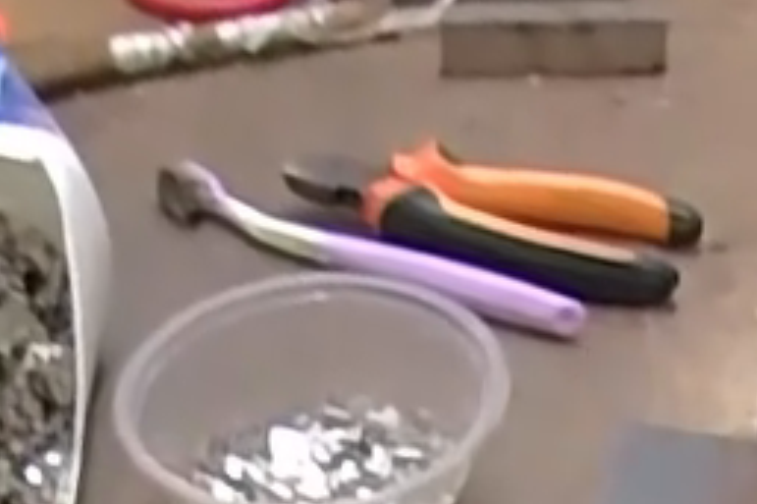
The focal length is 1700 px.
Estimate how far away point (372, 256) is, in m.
0.60
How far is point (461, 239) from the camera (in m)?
0.60
